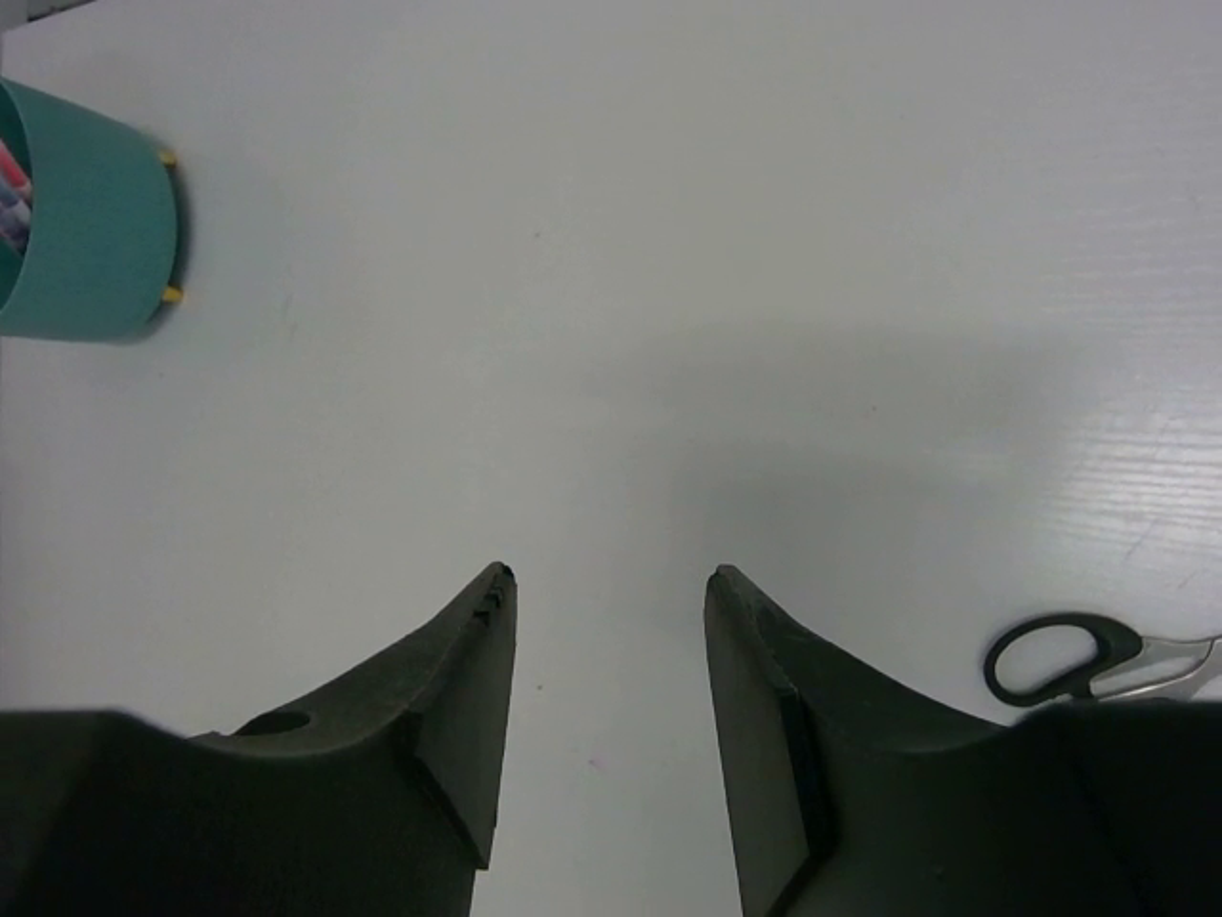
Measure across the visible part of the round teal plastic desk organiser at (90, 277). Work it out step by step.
Physical size ≈ 13.4 cm
Opposite edges: (90, 111), (90, 339)
Apparent size = 339 - 111 = 228 px
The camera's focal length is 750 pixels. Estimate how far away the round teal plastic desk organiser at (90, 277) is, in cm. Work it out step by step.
Distance = focal length · physical size / apparent size = 750 · 13.4 / 228 = 44.1 cm
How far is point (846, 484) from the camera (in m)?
0.297
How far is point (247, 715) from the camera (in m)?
0.474
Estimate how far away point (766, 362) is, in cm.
31.1
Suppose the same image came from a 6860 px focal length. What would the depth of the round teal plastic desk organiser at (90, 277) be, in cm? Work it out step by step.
Distance = focal length · physical size / apparent size = 6860 · 13.4 / 228 = 403.2 cm
